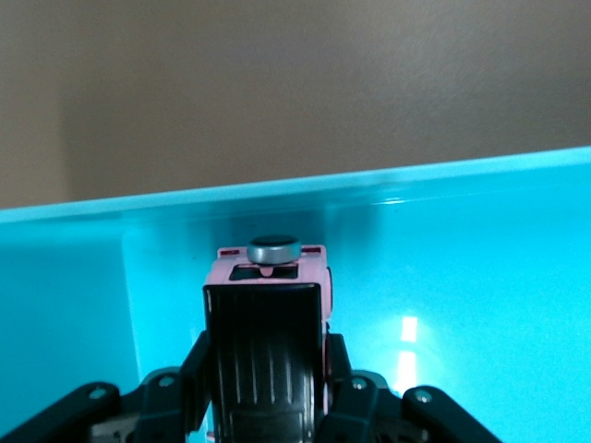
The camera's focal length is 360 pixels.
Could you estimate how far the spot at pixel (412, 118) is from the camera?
around 7.5 in
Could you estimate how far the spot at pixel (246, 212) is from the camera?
around 7.7 in
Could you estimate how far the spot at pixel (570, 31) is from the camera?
around 7.0 in
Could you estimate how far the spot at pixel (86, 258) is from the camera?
around 7.1 in
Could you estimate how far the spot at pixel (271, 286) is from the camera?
around 5.3 in
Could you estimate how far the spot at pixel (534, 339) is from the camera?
around 7.4 in
